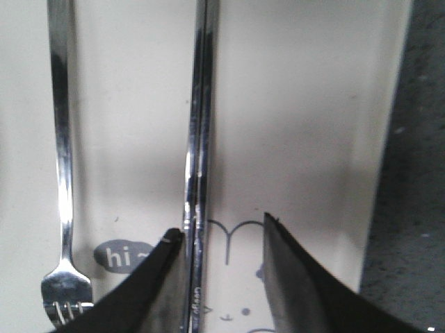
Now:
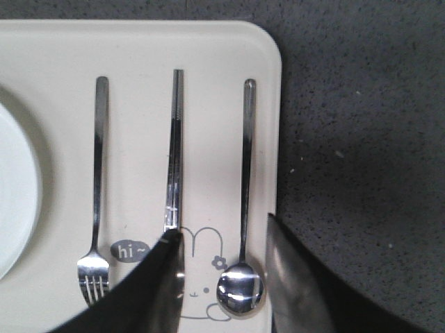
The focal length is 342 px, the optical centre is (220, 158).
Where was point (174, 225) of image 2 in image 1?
[198, 219]
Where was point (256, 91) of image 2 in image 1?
out of view
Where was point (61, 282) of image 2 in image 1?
[18, 301]
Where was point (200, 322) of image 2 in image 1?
out of view
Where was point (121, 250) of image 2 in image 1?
[111, 255]
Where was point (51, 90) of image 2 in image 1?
out of view
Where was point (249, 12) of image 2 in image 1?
out of view
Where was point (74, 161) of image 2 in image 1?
[19, 108]
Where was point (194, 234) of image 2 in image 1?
[229, 231]
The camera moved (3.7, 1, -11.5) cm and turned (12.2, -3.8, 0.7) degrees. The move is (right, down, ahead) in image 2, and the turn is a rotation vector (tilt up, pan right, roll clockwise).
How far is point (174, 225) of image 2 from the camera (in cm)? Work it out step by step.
Same point in image 1: (198, 219)
Lens distortion: small
With the camera's turn undone = (198, 219) rotated by (-12.2, 3.8, -0.7) degrees = (221, 298)
Parallax in y = 298 - 225 = 73 px
Pixels from centre = 298 - 158 = 140 px
Depth = (focal length · move down - pixels from centre · move ahead) / parallax = (342 · 1 - 140 · (-11.5)) / 73 = (342 - (-1610)) / 73 = 1952 / 73 = 26.7 cm
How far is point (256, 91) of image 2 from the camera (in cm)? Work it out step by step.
Same point in image 1: out of view, so can't triangulate
Estimated depth ≈ 26.8 cm
